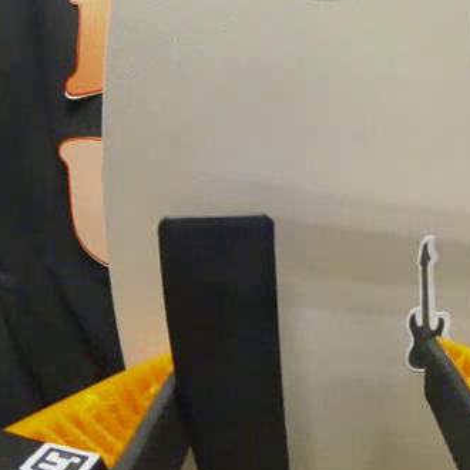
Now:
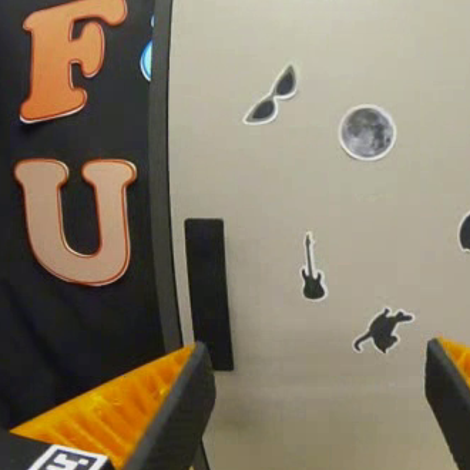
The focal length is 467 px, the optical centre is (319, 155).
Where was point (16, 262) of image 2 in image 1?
[59, 246]
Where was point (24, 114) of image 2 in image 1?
[70, 90]
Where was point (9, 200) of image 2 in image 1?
[53, 180]
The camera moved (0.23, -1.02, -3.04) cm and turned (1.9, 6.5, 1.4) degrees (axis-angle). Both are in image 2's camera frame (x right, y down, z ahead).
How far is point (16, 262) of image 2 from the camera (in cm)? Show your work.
In image 1: (59, 246)
Lens distortion: too large to triangulate
Depth ~ 83.6 cm
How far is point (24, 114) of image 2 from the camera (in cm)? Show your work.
In image 1: (70, 90)
Lens distortion: too large to triangulate
Depth ~ 86.2 cm
